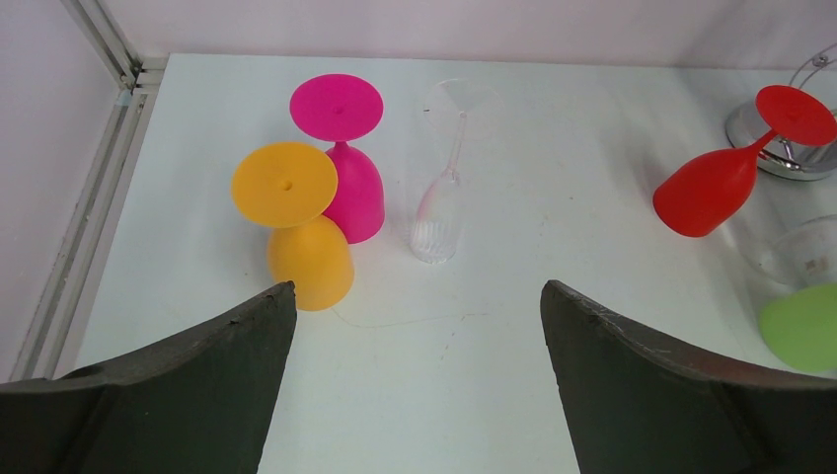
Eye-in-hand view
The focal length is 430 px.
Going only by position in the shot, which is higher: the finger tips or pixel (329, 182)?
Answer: pixel (329, 182)
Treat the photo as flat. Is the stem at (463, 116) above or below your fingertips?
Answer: above
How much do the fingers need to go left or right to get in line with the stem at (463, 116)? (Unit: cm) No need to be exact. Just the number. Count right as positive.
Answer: 3
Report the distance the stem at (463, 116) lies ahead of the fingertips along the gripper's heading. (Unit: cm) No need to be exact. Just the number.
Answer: 18
